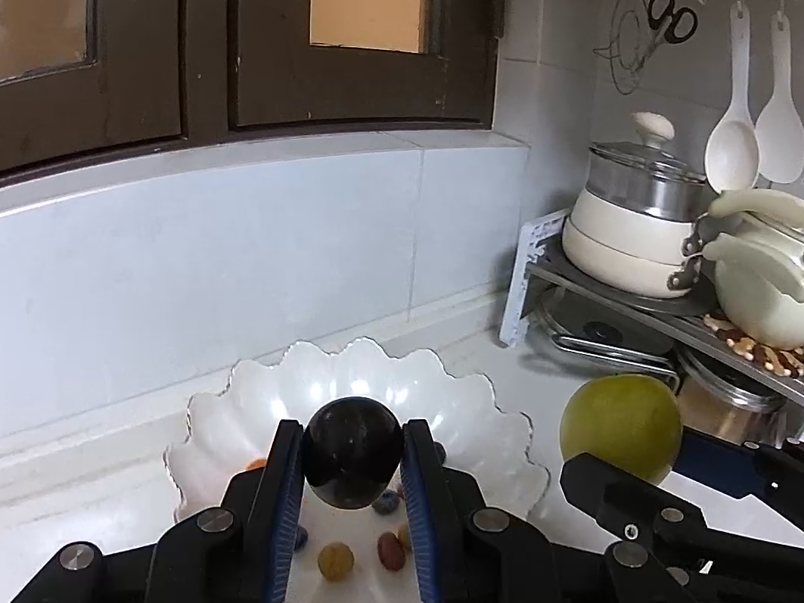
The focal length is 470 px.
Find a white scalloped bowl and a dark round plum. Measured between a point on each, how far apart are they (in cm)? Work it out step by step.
White scalloped bowl: at (454, 399), depth ≈ 41.8 cm
Dark round plum: at (354, 452), depth ≈ 10.9 cm
Gap across the image ≈ 10.4 cm
Depth gap = 41.8 - 10.9 = 30.9 cm
Straight-line distance = sqrt(gap across the image^2 + depth gap^2) = sqrt(10.4^2 + 30.9^2) = 32.6 cm
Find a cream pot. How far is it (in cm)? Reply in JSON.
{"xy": [630, 232], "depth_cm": 41.4}
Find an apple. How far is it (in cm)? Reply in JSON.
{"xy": [621, 428], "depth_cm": 13.2}
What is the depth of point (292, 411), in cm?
42.8
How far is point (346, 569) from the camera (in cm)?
29.1
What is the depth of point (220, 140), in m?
0.393
